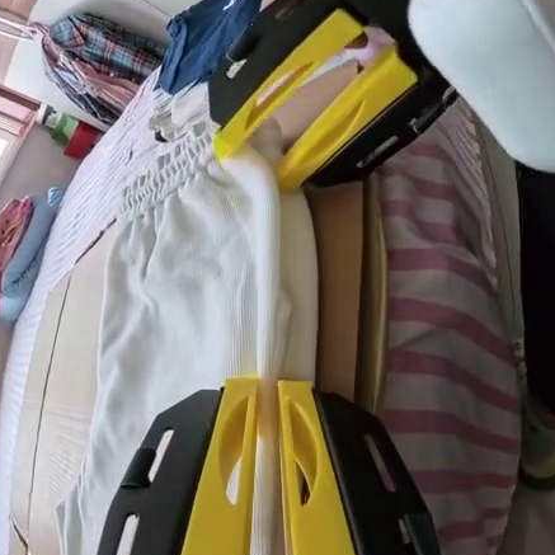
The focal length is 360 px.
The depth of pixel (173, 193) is 37.3 cm.
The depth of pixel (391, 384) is 23.0 cm.
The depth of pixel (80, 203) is 133.9 cm.
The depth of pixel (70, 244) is 124.9 cm.
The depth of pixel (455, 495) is 23.6 cm.
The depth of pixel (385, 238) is 26.1 cm.
